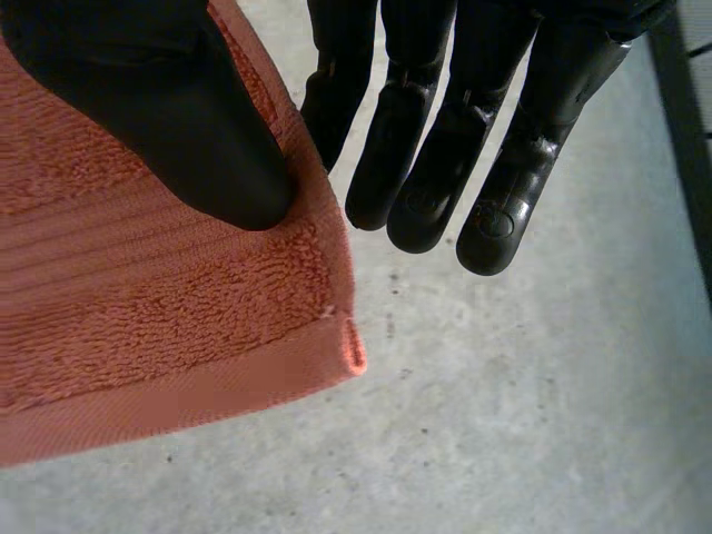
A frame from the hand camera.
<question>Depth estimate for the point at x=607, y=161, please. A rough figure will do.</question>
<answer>0.90 m</answer>
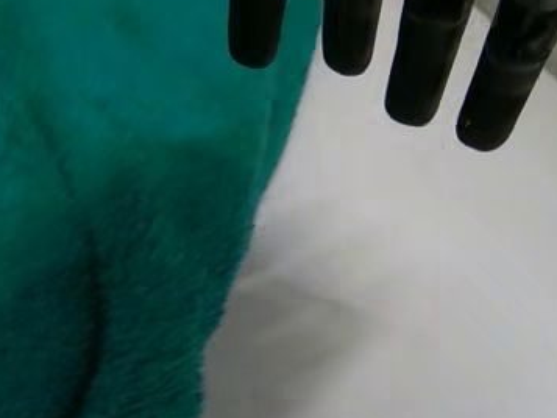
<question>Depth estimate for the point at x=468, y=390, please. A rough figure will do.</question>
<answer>0.27 m</answer>
